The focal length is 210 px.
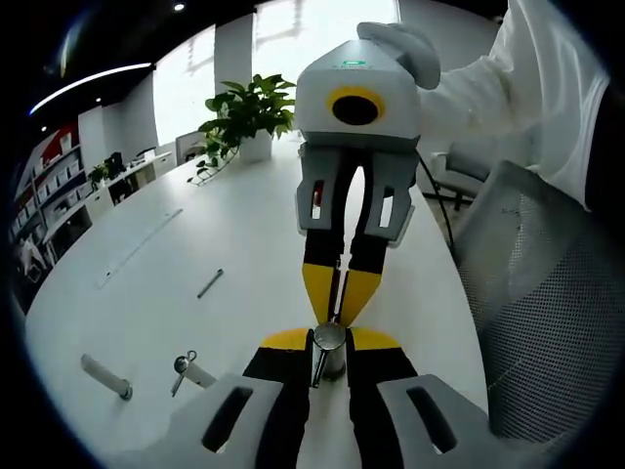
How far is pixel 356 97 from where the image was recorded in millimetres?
79

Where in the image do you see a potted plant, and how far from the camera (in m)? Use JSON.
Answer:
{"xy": [245, 111], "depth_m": 0.603}

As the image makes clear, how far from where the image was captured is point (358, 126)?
0.331 feet

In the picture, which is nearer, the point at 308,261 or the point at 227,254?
the point at 308,261

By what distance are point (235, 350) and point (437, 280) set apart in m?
0.24

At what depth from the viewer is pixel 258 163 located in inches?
28.03

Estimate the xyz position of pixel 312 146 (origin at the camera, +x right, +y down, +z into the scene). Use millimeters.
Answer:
(-10, -64, 133)

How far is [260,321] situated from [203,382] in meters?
0.10

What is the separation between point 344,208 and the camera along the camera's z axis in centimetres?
14.3

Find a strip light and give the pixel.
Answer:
(89,78)

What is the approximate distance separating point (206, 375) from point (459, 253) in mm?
331

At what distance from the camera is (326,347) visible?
11.2 centimetres

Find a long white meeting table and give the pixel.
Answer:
(147, 294)

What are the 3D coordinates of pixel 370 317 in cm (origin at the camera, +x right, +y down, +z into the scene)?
(4.5, 7.9, 19.4)

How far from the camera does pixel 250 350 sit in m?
0.16

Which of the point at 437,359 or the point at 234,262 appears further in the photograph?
the point at 234,262

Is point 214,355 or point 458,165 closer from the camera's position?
point 214,355

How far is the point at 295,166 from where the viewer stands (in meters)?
0.65

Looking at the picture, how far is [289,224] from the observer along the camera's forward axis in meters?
0.34

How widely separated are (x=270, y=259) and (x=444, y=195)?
2389 mm
